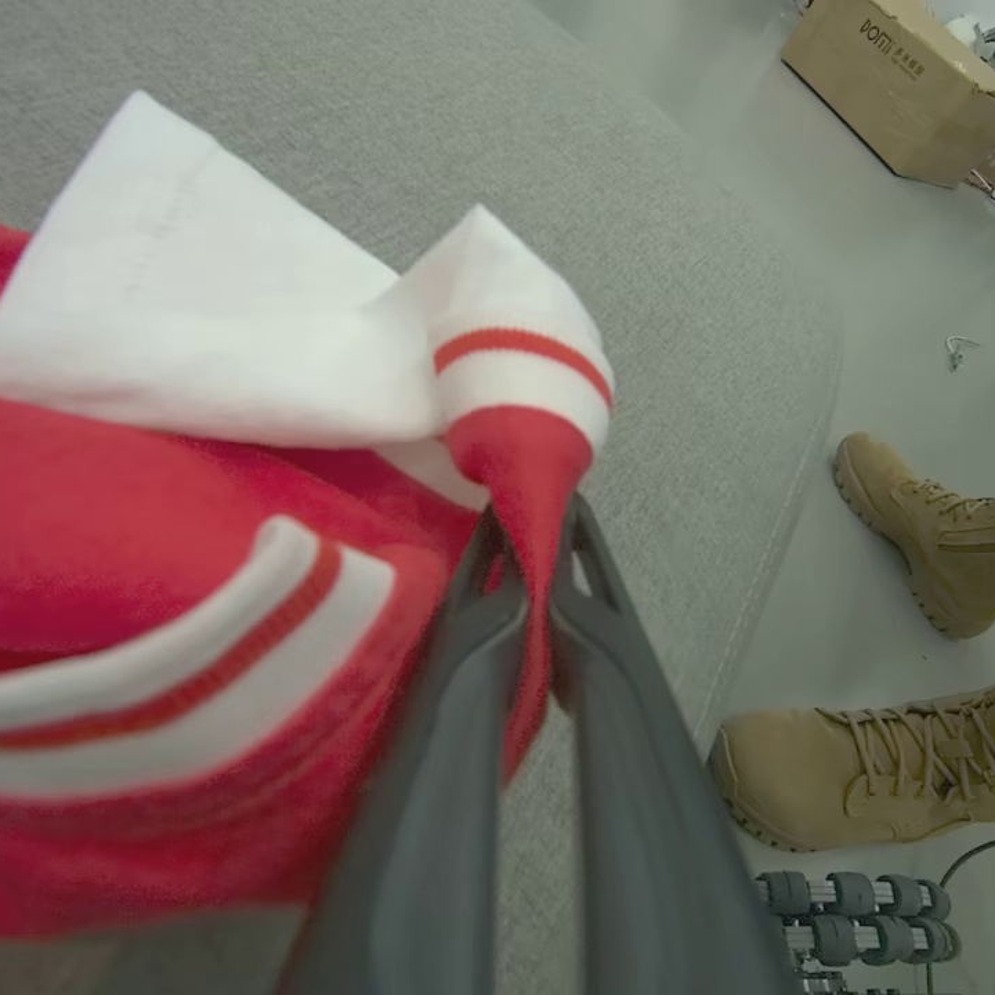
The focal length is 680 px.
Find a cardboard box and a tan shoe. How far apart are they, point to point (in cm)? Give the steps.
Cardboard box: pixel (911, 87), depth ≈ 180.2 cm
Tan shoe: pixel (831, 778), depth ≈ 55.5 cm
Difference in the image plane ≈ 153.5 cm
Depth difference = 180.2 − 55.5 = 124.7 cm
Distance = √(difference in the image plane² + depth difference²) = √(153.5² + 124.7²) = 197.8 cm
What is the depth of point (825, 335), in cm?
32.8
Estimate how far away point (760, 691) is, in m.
0.667
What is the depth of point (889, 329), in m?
1.305
